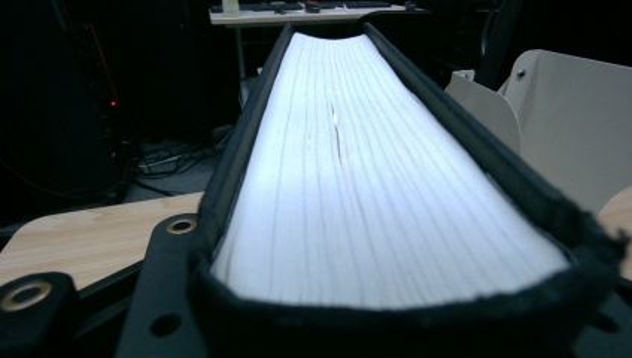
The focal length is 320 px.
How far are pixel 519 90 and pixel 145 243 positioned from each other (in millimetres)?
401

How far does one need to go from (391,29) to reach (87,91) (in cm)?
120.2

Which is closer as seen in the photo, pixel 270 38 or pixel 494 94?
pixel 494 94

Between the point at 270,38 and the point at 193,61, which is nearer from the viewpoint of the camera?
the point at 193,61

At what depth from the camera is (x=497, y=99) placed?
0.243 meters

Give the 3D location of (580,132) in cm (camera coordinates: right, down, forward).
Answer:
(22.3, -4.0, 27.0)

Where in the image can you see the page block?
[373,163]

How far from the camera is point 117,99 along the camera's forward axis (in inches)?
67.49

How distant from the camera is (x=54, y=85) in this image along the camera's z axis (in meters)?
1.136

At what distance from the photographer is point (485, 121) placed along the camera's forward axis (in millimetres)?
266

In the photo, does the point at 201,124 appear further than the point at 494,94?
Yes

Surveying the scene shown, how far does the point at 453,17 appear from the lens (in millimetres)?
1632

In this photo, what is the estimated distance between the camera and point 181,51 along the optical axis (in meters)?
1.453

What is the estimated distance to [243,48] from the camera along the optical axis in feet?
5.669

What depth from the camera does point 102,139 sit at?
51.49 inches

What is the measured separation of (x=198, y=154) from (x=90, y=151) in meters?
0.600

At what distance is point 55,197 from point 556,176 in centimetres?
160.3

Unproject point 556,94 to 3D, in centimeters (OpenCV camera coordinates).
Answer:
(21.5, -7.5, 28.6)
